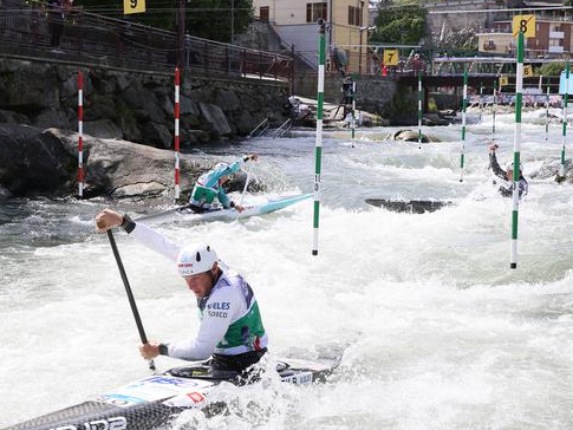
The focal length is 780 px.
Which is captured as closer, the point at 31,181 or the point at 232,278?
the point at 232,278

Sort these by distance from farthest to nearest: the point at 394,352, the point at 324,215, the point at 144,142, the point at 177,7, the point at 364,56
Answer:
1. the point at 364,56
2. the point at 177,7
3. the point at 144,142
4. the point at 324,215
5. the point at 394,352

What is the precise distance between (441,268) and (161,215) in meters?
4.25

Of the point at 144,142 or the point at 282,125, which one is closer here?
the point at 144,142

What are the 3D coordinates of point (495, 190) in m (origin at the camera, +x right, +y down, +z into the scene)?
(3.82, -0.44, 14.27)

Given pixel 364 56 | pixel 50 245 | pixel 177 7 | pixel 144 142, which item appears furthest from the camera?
pixel 364 56

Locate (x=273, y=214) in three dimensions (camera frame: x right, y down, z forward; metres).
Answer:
(-0.22, -0.01, 13.24)

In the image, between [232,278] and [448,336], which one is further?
[448,336]

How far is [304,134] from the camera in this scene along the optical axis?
31.0 m

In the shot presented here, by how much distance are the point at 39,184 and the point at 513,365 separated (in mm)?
10065

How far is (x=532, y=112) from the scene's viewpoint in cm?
5447

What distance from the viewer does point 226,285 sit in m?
5.00

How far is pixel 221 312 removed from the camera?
4.98 m

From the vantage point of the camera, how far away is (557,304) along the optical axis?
26.8 feet

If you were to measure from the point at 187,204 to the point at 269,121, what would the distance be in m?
18.9

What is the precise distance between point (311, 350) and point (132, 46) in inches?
745

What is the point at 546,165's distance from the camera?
18.9m

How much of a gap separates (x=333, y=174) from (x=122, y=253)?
359 inches

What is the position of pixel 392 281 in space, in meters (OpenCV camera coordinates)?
(1.26, 0.79, 9.28)

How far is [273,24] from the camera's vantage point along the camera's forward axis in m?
51.4

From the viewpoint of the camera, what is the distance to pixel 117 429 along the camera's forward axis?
15.0 ft

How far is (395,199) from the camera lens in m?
14.3

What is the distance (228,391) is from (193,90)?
21.7m
